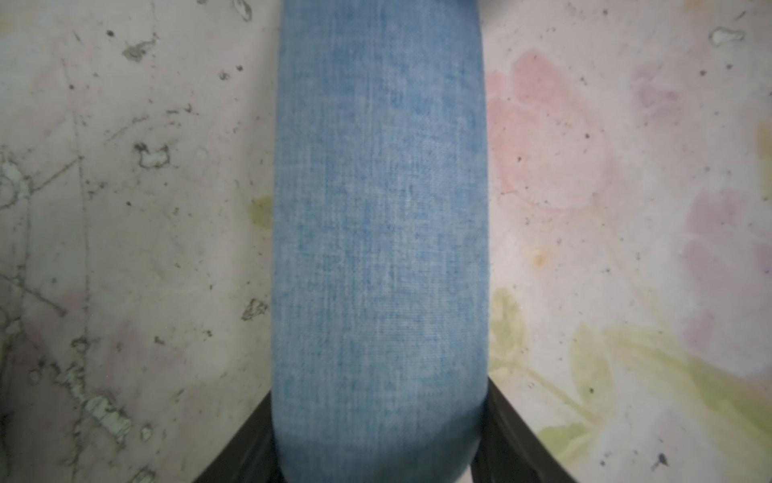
Operator here: in the gripper camera, should I jog up or down to aim at the blue cloth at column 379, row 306?

up

